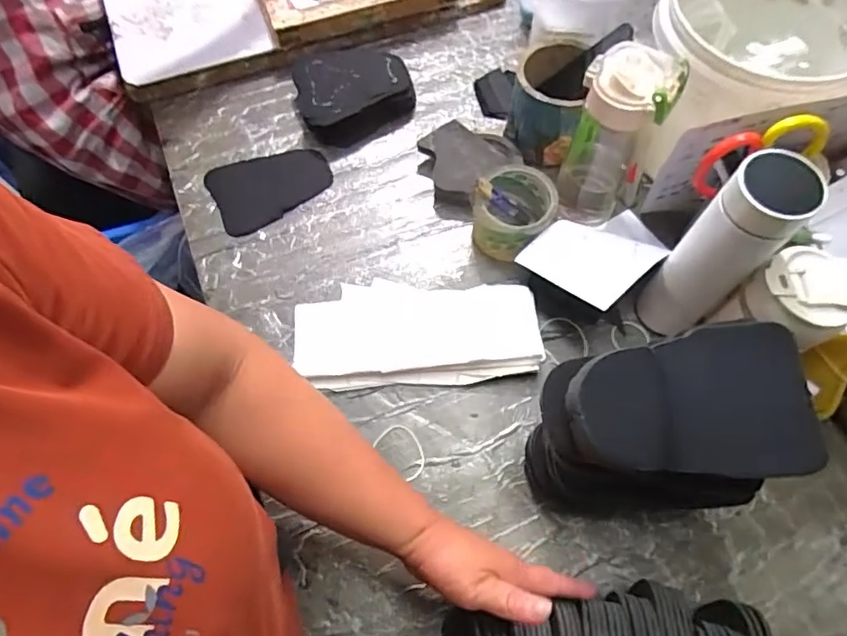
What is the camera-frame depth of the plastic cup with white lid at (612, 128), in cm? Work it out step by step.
Edge pixels: (651, 47), (564, 217)
Physical span across the line of sight ≈ 20.2 cm
Span in the image = √((651 − 564)² + (217 − 47)²) = 191 px
Focal length ≈ 550 px
Distance = focal length × physical span / span in the image = 550 × 20.2 / 191 = 58.2 cm
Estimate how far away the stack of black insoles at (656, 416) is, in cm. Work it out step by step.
Edge pixels: (523, 467), (810, 395)
Physical span across the line of sight ≈ 24.5 cm
Span in the image = √((810 − 523)² + (467 − 395)²) = 296 px
Distance = focal length × physical span / span in the image = 550 × 24.5 / 296 = 45.5 cm
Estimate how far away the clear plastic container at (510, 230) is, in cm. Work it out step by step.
Edge pixels: (511, 165), (511, 262)
Physical span across the line of sight ≈ 11.2 cm
Span in the image = 262 − 165 = 97 px
Distance = focal length × physical span / span in the image = 550 × 11.2 / 97 = 63.5 cm
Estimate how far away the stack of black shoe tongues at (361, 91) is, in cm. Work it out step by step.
Edge pixels: (296, 97), (415, 97)
Physical span across the line of sight ≈ 15.9 cm
Span in the image = 415 − 296 = 119 px
Distance = focal length × physical span / span in the image = 550 × 15.9 / 119 = 73.5 cm
